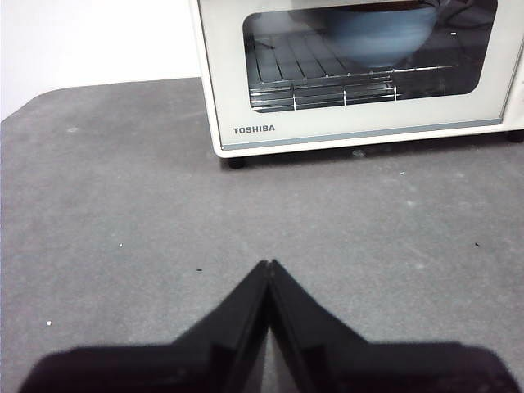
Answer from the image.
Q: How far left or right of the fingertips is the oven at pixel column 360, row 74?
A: For the oven at pixel column 360, row 74: 8.6cm right.
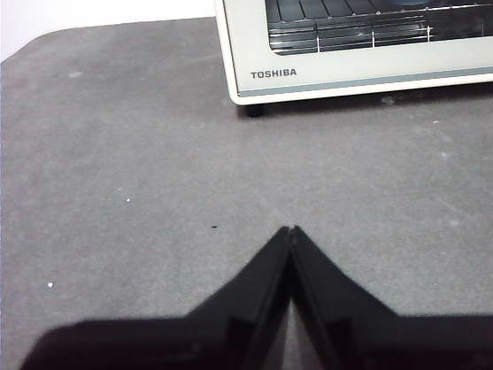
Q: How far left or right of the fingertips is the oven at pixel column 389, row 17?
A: For the oven at pixel column 389, row 17: 8.5cm right.
